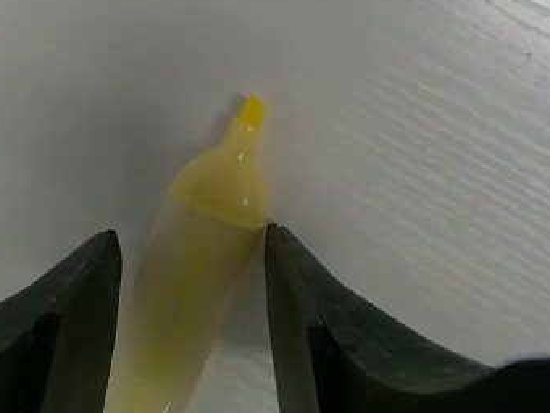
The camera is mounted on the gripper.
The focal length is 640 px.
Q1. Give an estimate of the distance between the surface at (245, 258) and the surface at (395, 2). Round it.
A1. 7 centimeters

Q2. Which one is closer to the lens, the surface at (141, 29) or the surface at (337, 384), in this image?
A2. the surface at (337, 384)

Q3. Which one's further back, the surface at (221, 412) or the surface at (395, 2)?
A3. the surface at (221, 412)

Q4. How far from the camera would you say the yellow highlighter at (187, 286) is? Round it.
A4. 15 centimeters

